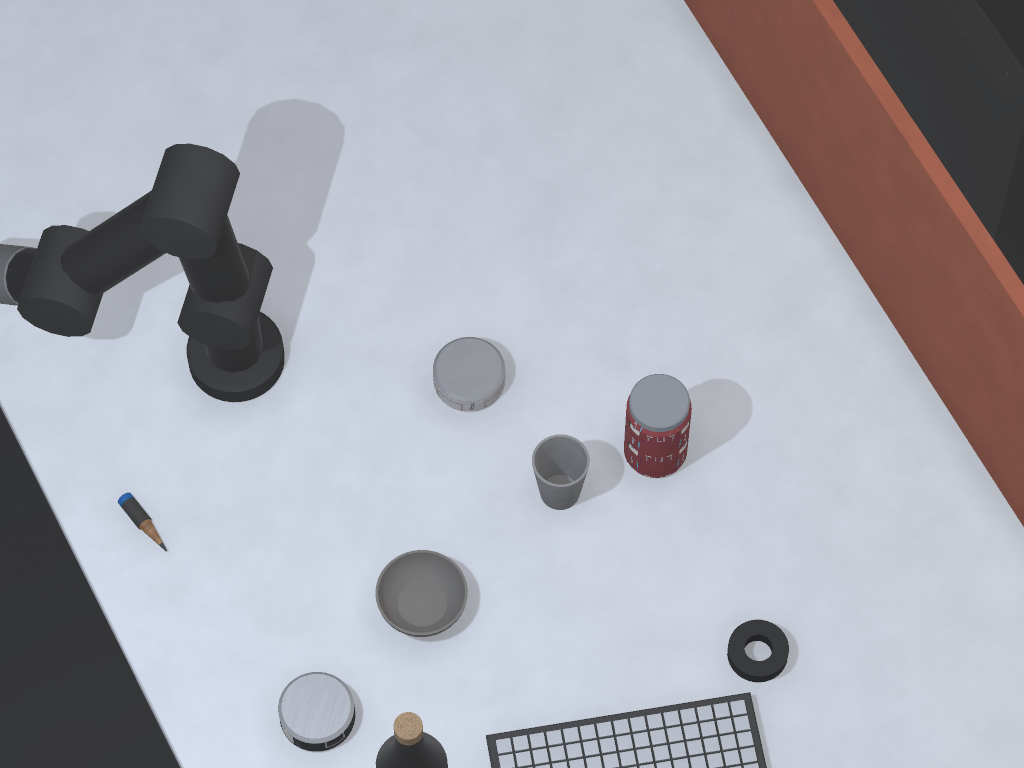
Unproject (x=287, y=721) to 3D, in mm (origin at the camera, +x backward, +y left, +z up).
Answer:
(-3577, 249, -375)

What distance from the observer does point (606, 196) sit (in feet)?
12.846

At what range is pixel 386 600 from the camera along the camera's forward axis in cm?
366.3

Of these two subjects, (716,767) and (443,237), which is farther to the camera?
(443,237)

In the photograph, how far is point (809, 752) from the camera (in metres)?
3.596

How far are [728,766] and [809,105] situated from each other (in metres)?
0.785

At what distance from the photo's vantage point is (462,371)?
3771mm

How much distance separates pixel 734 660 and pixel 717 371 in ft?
1.228

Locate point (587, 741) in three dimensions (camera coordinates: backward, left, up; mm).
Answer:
(-3588, -84, -398)

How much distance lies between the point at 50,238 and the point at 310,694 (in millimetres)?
584

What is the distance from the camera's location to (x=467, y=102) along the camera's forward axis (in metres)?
3.976

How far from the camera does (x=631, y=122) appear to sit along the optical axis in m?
3.962

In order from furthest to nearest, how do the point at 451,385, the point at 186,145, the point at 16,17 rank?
the point at 16,17, the point at 451,385, the point at 186,145

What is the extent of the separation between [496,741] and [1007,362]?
2.309ft

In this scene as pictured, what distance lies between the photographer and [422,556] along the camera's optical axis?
3.672 meters

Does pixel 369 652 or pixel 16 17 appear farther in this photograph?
pixel 16 17

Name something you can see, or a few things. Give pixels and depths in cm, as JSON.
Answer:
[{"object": "cup", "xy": [560, 470], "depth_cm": 373.7}, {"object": "marker", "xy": [139, 517], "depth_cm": 370.7}]

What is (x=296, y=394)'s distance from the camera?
379.7cm
